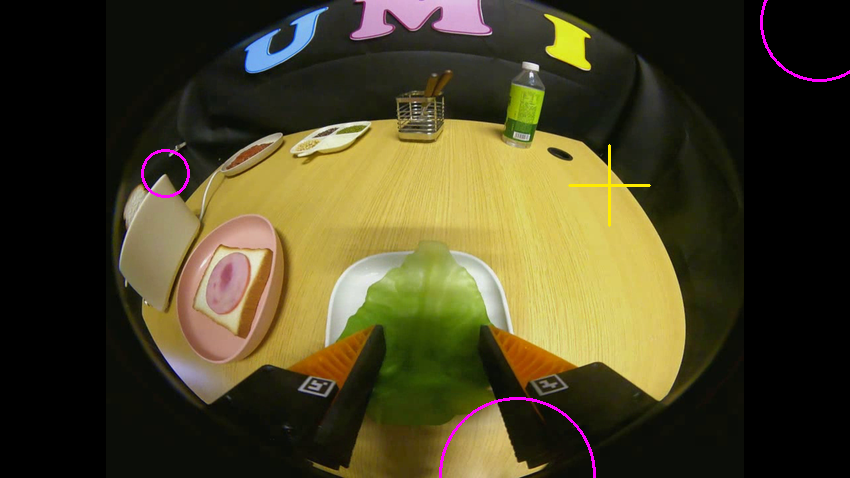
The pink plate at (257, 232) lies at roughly 8.2in from the camera.
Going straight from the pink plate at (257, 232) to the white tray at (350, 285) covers 6.1in.
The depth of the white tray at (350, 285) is 6.9in.
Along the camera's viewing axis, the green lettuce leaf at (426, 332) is 5.3in out.
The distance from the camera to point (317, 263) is 7.9in.
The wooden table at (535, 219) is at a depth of 8.9in.
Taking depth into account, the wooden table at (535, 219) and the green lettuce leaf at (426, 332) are 7.3in apart.
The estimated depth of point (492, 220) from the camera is 8.9in.
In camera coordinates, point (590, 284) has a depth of 6.5in.
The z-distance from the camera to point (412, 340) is 5.2in.
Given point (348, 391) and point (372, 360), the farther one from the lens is point (372, 360).
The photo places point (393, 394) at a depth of 4.0in.
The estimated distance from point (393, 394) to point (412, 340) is 1.8in.
